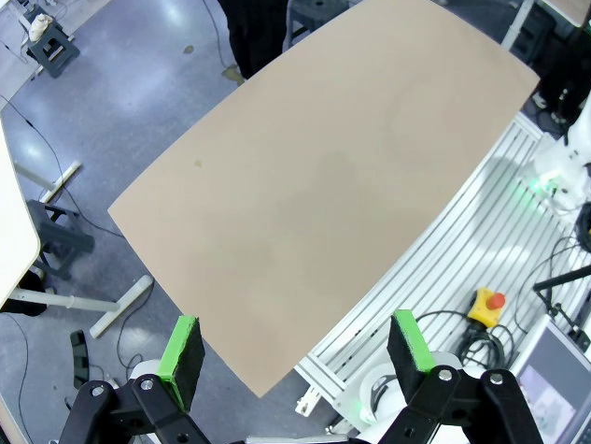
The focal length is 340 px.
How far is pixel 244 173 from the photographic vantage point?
78.4cm

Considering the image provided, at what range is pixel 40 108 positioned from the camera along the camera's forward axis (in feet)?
7.082

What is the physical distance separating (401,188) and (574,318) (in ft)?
2.238

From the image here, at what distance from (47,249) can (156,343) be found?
952 mm

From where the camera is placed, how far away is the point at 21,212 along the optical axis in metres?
0.827

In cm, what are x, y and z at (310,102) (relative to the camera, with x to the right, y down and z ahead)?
(3.8, -30.4, 82.7)

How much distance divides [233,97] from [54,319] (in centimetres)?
177.8

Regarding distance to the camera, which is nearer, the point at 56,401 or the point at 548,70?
the point at 56,401

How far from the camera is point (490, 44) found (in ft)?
2.800

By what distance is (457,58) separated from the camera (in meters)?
0.840

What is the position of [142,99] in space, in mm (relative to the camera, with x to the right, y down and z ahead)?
(-1029, -826, 2023)

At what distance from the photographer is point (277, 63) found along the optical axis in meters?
0.878

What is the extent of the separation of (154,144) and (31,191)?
1.085 m

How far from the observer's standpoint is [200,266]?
729 millimetres

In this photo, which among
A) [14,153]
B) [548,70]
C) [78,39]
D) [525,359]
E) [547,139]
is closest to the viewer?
[525,359]

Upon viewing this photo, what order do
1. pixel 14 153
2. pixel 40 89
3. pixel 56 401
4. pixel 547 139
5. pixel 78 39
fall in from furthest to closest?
pixel 78 39
pixel 40 89
pixel 14 153
pixel 56 401
pixel 547 139

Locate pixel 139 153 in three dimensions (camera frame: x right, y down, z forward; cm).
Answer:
(-94.8, -41.8, 189.0)

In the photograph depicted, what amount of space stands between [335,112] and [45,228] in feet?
4.848

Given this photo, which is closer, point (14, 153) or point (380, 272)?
point (380, 272)

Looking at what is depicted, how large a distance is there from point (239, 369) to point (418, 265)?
502 millimetres

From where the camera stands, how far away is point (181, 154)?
81.7 centimetres

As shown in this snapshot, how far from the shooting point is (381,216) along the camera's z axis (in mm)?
724

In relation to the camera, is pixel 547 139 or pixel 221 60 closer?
pixel 547 139
